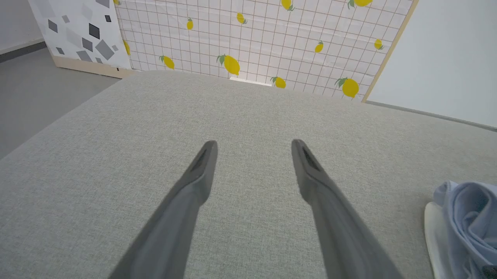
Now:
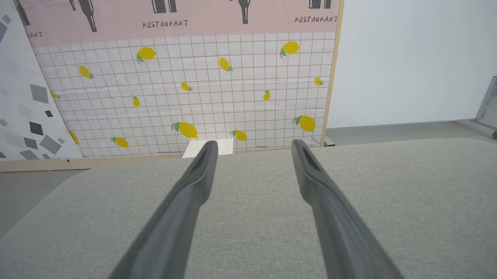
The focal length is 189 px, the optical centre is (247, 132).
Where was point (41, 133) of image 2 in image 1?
[98, 37]
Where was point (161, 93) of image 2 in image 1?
[216, 20]
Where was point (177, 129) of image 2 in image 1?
[221, 62]
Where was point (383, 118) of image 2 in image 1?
[429, 105]
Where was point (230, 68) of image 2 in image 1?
[291, 7]
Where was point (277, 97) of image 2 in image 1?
[329, 52]
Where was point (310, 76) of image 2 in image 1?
[372, 36]
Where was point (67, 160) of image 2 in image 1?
[117, 68]
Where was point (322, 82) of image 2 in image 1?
[382, 46]
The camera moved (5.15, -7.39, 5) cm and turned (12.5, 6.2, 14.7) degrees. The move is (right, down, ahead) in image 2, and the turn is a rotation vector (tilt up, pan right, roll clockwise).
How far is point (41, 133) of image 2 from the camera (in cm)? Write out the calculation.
Match in image 1: (98, 37)
Lens distortion: too large to triangulate
Depth by eye ≈ 88.5 cm
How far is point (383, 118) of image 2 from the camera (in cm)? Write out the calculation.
Match in image 1: (429, 105)
Lens distortion: too large to triangulate
Depth by eye ≈ 116.2 cm
